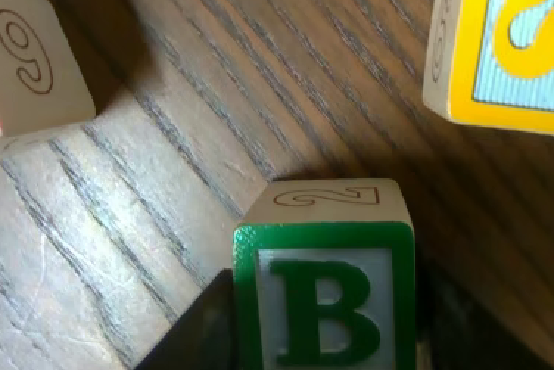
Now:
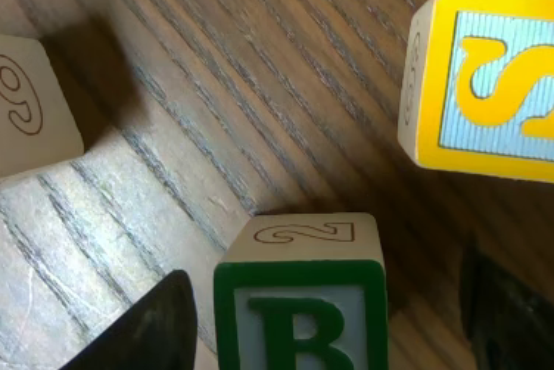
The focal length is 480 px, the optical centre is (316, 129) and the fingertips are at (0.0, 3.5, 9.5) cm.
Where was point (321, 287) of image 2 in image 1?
[345, 250]
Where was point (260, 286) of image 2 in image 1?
[281, 249]
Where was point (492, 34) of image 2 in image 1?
out of view
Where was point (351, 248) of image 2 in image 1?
[376, 210]
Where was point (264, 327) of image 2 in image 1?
[286, 292]
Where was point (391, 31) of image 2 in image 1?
out of view
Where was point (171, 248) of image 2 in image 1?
[186, 215]
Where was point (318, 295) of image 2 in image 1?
[343, 258]
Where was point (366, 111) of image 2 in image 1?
[389, 71]
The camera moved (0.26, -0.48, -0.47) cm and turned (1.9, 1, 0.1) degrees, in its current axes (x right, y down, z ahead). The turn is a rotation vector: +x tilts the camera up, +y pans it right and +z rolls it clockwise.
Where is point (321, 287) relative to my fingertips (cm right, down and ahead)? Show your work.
In image 1: (345, 250)
Lens distortion: small
With the camera's turn undone = (345, 250) rotated by (-1.9, -1, -0.1) degrees = (337, 267)
Disparity in y = 267 − 287 = -20 px
Pixels from centre = 267 − 129 = 138 px
Depth = (focal length × move down − pixels from centre × move ahead) ÷ disparity = (480 × (-0.48) − 138 × (-0.47)) ÷ (-20) = (-230.4 − (-64.86)) ÷ (-20) = -165.54 ÷ (-20) = 8.3 cm
Right of the camera = (x − centre x) × depth ÷ focal length = (321 − 316) × 8.3 ÷ 480 = 0.1 cm
Down from the camera = (y − centre y) × depth ÷ focal length = (287 − 129) × 8.3 ÷ 480 = 2.7 cm
Offset = (right, down, depth) − fingertips = (0.1, 2.7, 8.3) − (0.0, 3.5, 9.5) = (0.1, -0.8, -1.2) cm
Would the fingertips close on that exact spot? maybe
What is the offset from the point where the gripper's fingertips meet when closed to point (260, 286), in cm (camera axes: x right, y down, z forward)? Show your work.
In image 1: (281, 249)
Lens distortion: small
With the camera's turn undone = (281, 249) rotated by (-1.9, -1, -0.1) degrees = (272, 266)
Disparity in y = 266 − 286 = -20 px
Pixels from centre = 266 − 129 = 137 px
Depth = (focal length × move down − pixels from centre × move ahead) ÷ disparity = (480 × (-0.48) − 137 × (-0.47)) ÷ (-20) = (-230.4 − (-64.39)) ÷ (-20) = -166.01 ÷ (-20) = 8.3 cm
Right of the camera = (x − centre x) × depth ÷ focal length = (260 − 316) × 8.3 ÷ 480 = -1.0 cm
Down from the camera = (y − centre y) × depth ÷ focal length = (286 − 129) × 8.3 ÷ 480 = 2.7 cm
Offset = (right, down, depth) − fingertips = (-1.0, 2.7, 8.3) − (0.0, 3.5, 9.5) = (-1.0, -0.8, -1.2) cm
Would the fingertips close on that exact spot? maybe
